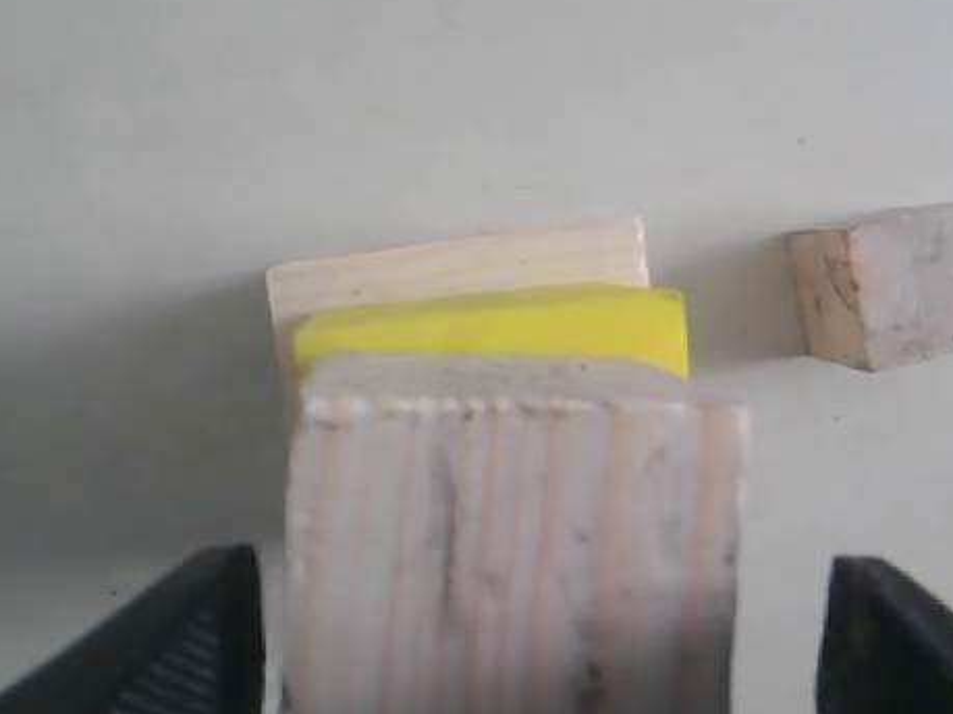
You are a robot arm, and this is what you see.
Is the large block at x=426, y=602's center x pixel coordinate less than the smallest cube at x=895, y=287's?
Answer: Yes
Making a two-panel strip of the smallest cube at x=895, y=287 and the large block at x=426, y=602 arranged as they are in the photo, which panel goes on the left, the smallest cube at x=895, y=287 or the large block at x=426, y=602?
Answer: The large block
